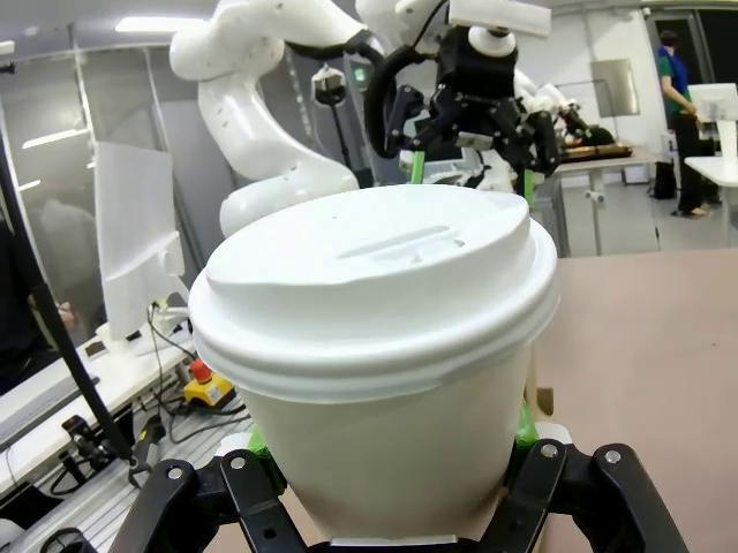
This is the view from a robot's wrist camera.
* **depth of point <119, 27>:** 217 cm
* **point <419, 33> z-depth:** 35 cm
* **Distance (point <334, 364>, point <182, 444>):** 78 cm
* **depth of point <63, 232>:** 210 cm
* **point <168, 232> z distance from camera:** 111 cm
